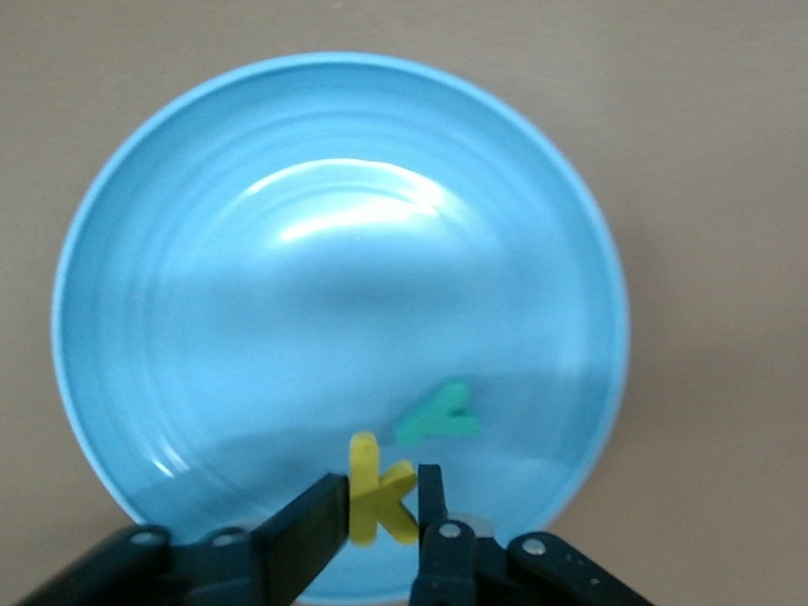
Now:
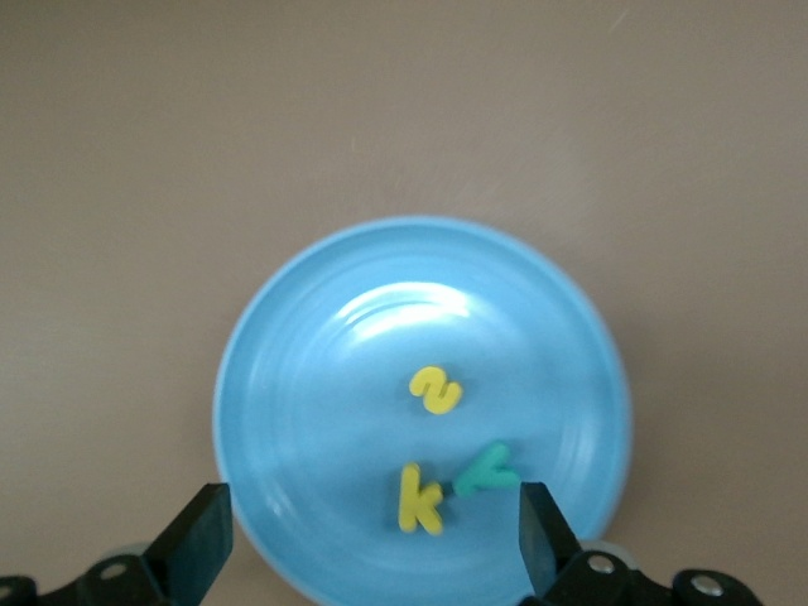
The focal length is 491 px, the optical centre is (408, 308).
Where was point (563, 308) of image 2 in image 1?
[560, 208]
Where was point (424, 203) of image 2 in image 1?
[376, 44]
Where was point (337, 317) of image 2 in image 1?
[244, 202]
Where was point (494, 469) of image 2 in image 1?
[448, 413]
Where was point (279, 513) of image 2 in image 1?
[165, 470]
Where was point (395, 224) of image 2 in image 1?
[332, 64]
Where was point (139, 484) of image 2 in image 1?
out of view
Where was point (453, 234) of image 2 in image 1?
[417, 87]
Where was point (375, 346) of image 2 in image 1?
[298, 247]
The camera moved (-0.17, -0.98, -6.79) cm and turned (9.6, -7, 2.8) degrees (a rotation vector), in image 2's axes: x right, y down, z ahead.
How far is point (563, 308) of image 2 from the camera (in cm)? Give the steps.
Same point in image 1: (560, 208)
Lens distortion: small
With the camera's turn undone = (560, 208) rotated by (-9.6, 7, -2.8) degrees = (621, 280)
Shift in x = 621 − 563 = 58 px
Pixels from centre = 621 − 408 = 213 px
Depth = (focal length × move right − pixels from centre × move ahead) / shift = (491 × (-0.17) − 213 × (-6.79)) / 58 = (-83.47 − (-1446.27)) / 58 = 1362.8 / 58 = 23.5 cm
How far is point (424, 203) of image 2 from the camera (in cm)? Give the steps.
Same point in image 1: (376, 44)
Lens distortion: small
With the camera's turn undone = (376, 44) rotated by (-9.6, 7, -2.8) degrees = (426, 143)
Shift in y = 143 − 203 = -60 px
Pixels from centre = 143 − 308 = -165 px
Depth = (focal length × move down − pixels from centre × move ahead) / shift = (491 × (-0.98) − (-165) × (-6.79)) / (-60) = (-481.18 − 1120.35) / (-60) = -1601.53 / (-60) = 26.7 cm
